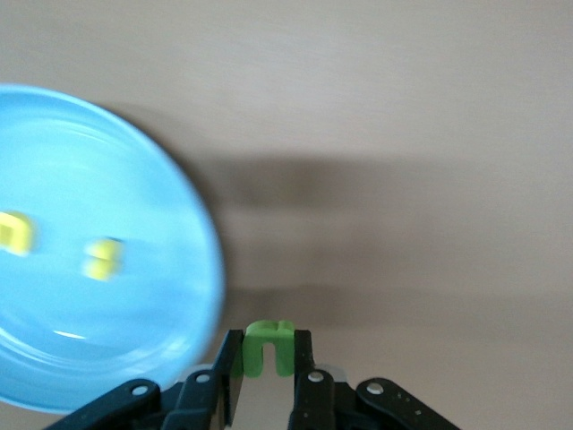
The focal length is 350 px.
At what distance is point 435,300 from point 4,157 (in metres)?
0.279

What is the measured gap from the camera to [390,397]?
0.342ft

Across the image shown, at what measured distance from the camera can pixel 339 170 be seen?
20.7 cm

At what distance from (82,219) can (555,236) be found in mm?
293

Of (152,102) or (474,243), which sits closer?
(152,102)

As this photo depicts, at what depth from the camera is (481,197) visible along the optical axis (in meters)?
0.211

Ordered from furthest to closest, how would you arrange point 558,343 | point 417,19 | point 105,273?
point 558,343 → point 105,273 → point 417,19

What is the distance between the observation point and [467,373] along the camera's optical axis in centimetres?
24.3

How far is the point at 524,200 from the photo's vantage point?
211mm

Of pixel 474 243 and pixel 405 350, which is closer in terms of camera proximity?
pixel 474 243

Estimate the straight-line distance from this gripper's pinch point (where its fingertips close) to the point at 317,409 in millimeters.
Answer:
74

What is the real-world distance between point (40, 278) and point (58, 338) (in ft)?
0.141

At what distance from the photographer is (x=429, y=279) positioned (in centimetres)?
22.5

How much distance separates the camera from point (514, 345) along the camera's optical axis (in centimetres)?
23.7

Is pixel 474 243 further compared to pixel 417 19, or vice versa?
pixel 474 243

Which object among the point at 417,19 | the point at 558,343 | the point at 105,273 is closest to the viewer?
the point at 417,19

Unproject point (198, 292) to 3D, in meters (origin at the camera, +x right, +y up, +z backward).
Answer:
(-0.055, -0.044, -0.209)

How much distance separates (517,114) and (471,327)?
0.455 feet

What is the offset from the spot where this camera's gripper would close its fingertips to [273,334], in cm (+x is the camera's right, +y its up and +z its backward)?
(0.3, 1.2, 1.4)

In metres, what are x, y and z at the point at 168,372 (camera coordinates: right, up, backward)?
(-0.076, -0.097, -0.218)

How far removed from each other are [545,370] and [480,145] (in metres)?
0.169

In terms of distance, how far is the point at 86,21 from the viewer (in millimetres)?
187

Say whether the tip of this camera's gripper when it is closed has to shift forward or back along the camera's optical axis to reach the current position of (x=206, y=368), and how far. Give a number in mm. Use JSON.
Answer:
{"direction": "back", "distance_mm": 40}

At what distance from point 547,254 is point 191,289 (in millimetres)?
226

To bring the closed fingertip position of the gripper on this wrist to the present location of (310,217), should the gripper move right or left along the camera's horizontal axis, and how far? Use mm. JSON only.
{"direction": "right", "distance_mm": 23}

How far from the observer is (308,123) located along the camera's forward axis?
200 millimetres

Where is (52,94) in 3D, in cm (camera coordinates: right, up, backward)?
(-12.2, 6.4, -17.7)
